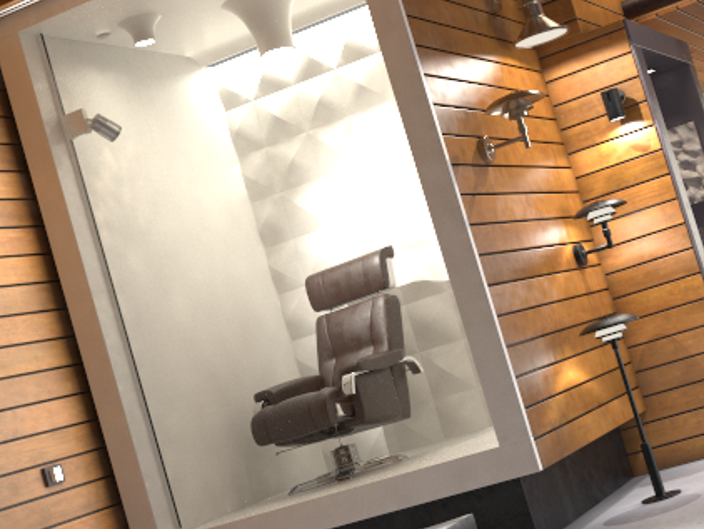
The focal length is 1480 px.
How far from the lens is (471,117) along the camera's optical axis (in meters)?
6.62

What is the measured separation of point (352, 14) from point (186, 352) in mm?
2112

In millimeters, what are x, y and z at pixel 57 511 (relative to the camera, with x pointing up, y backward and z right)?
(-1068, -6653, -1261)

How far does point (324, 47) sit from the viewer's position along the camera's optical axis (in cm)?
829

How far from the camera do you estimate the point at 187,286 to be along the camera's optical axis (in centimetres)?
772

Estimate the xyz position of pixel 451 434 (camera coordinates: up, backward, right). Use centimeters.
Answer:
(-93, -808, 54)

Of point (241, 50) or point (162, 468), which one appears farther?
point (241, 50)

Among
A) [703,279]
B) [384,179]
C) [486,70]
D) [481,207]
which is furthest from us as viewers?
[384,179]

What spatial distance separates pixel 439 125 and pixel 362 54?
2.06m

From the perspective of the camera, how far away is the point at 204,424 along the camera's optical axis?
7.49 metres

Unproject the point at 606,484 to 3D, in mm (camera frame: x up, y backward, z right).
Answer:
(-1094, -7268, 1259)

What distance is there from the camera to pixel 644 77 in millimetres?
7572

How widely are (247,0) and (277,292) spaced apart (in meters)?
1.80

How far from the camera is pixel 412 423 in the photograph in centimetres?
816

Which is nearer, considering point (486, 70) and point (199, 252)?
point (486, 70)

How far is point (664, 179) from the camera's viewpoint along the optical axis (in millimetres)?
7527

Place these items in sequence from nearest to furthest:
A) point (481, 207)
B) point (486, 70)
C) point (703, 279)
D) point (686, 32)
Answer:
point (481, 207), point (486, 70), point (703, 279), point (686, 32)

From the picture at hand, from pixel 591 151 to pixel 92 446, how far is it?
2905 millimetres

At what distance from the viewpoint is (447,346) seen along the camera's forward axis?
8.06 meters

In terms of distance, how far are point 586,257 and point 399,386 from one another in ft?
3.77

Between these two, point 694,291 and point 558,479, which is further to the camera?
point 694,291

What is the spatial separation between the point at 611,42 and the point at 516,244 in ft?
5.15

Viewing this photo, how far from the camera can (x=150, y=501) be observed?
694 centimetres
